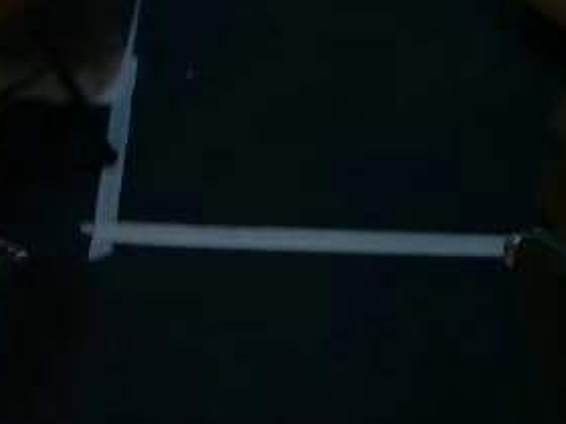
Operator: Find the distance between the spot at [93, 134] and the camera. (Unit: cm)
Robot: Approximately 129.0cm.
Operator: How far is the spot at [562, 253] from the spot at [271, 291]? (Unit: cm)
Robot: Approximately 102.3cm.
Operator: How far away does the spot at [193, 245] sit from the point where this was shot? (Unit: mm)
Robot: Approximately 1168mm.
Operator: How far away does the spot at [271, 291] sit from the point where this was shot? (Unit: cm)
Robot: Approximately 112.2cm.
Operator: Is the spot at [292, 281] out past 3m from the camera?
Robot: No.
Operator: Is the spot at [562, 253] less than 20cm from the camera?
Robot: Yes.
